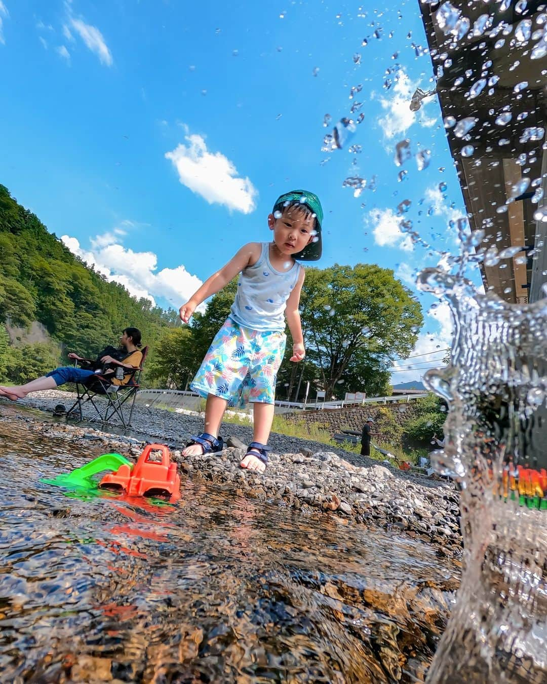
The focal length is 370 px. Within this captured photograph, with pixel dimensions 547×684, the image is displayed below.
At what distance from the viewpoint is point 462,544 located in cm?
198

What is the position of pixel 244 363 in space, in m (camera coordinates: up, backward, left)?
(-0.18, -3.16, 0.24)

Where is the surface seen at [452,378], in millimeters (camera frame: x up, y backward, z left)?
(-133, -1345, -649)

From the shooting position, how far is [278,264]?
3.30m

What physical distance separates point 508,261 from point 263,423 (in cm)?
835

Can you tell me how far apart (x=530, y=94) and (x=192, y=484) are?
6110 millimetres

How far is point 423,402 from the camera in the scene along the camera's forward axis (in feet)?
64.8

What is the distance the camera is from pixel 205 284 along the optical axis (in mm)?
3215

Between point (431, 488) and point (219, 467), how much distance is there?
2367 millimetres

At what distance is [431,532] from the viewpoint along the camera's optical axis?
209cm

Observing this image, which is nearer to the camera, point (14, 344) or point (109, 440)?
point (109, 440)

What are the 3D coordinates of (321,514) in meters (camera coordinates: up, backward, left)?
(-0.96, -2.08, -0.27)

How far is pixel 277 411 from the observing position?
2172 centimetres

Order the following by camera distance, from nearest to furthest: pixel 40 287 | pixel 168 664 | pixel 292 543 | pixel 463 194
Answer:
1. pixel 168 664
2. pixel 292 543
3. pixel 463 194
4. pixel 40 287

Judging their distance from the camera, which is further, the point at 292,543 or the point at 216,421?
the point at 216,421

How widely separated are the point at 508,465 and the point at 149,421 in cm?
734

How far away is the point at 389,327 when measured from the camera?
2853 centimetres

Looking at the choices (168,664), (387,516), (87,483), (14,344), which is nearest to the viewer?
(168,664)

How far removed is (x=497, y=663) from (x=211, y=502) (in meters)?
1.31

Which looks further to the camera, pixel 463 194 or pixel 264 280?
pixel 463 194

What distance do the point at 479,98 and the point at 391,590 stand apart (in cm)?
615

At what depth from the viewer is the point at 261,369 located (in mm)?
3180

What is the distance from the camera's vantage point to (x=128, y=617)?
2.05 feet
